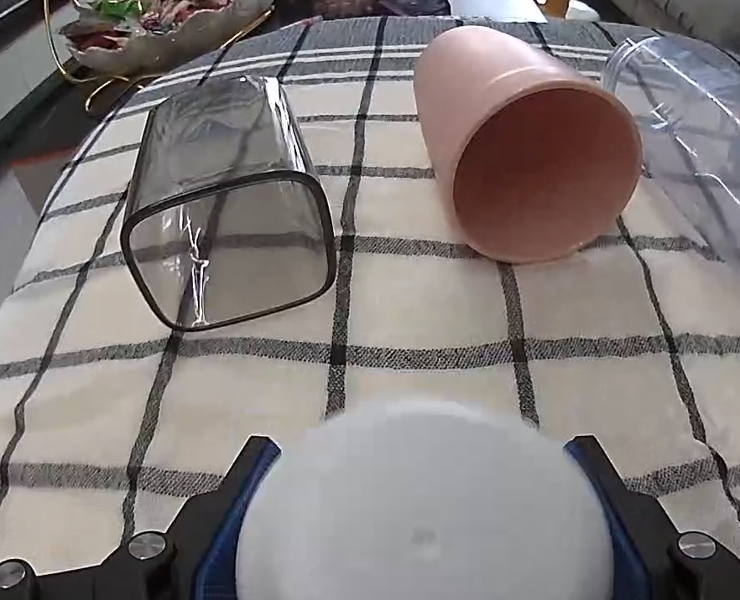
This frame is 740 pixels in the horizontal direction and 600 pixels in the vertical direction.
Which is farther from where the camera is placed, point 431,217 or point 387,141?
point 387,141

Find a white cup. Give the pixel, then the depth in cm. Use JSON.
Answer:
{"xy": [425, 571], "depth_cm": 6.4}

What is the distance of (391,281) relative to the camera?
0.622 feet

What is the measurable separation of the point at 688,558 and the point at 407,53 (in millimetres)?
347

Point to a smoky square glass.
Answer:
[231, 214]

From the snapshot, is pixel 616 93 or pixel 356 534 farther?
pixel 616 93

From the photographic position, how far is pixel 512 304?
0.582 feet

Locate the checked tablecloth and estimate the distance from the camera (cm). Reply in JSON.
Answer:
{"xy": [512, 382], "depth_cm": 15.7}

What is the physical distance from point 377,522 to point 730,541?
11.5 cm

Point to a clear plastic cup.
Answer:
[721, 156]

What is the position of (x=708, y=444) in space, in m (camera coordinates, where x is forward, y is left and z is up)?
(0.132, -0.105, -0.045)

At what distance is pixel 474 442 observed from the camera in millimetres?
77

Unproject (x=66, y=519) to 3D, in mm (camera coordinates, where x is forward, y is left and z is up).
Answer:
(134, 99, -69)

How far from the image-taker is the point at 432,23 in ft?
1.224

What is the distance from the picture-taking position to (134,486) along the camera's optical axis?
0.464ft

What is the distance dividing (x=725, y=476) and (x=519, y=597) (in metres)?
0.108

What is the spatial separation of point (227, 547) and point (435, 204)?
171mm

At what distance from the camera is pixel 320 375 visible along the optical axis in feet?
0.541

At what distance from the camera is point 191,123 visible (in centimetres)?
17.3

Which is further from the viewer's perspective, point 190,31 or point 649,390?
point 190,31

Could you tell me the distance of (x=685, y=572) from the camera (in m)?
0.061

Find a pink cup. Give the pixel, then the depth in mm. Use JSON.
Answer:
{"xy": [524, 156], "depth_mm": 187}
